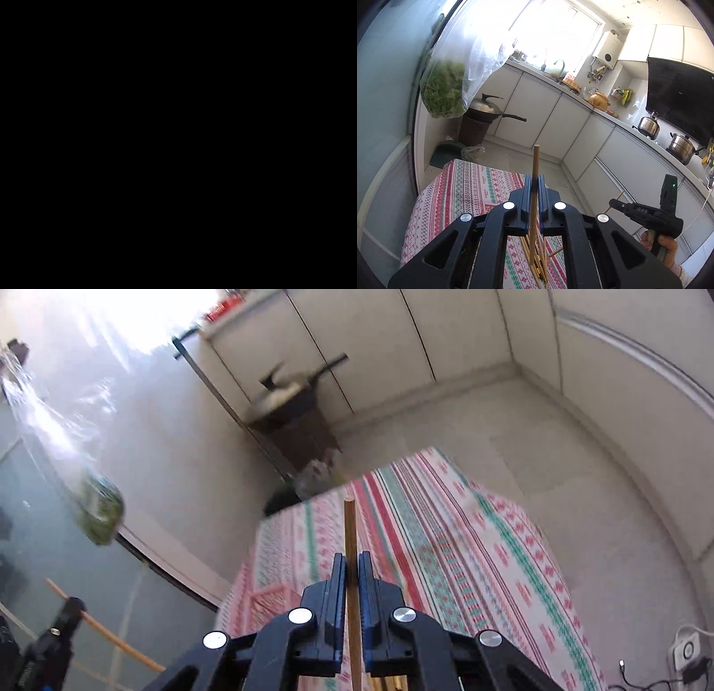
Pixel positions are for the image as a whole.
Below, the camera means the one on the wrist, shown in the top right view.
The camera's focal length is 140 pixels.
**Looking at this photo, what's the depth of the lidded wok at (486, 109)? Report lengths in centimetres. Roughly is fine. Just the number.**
87

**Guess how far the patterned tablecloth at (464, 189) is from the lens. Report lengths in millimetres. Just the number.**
424

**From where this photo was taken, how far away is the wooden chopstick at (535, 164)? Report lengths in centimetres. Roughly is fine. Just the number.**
12

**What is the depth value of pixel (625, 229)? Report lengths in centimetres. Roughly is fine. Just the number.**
63

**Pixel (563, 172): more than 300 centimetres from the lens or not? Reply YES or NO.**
NO.

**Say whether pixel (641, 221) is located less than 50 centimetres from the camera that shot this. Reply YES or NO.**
YES.

